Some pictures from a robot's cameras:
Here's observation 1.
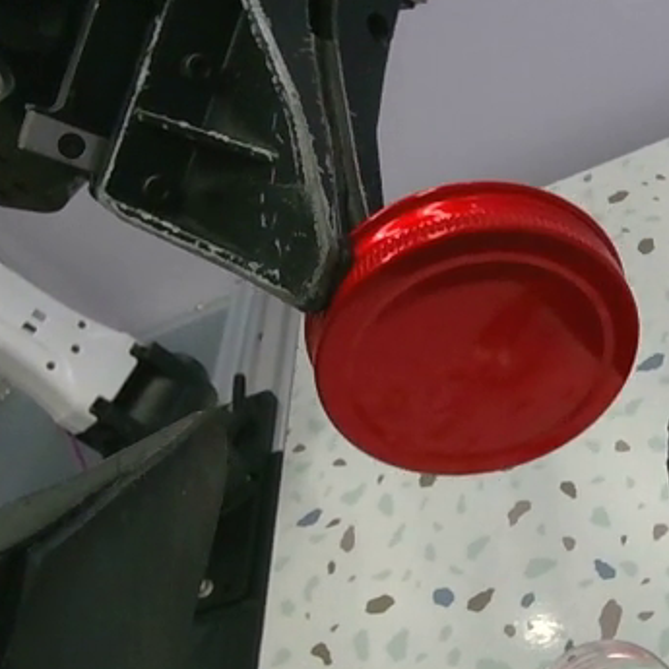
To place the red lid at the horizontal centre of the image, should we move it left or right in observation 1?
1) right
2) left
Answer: 2) left
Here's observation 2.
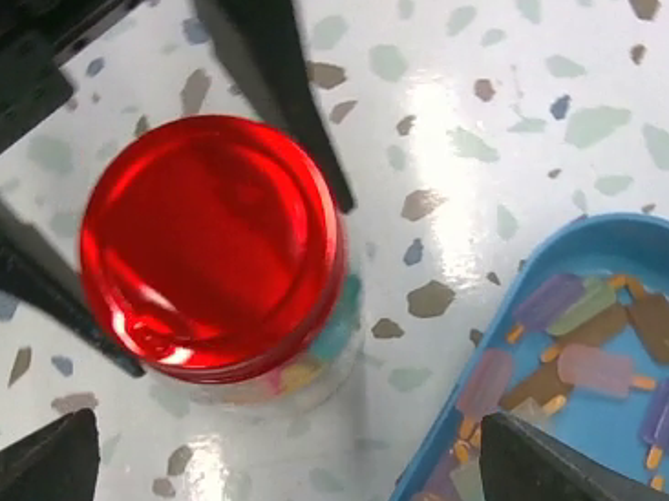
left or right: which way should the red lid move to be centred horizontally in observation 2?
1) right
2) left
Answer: 1) right
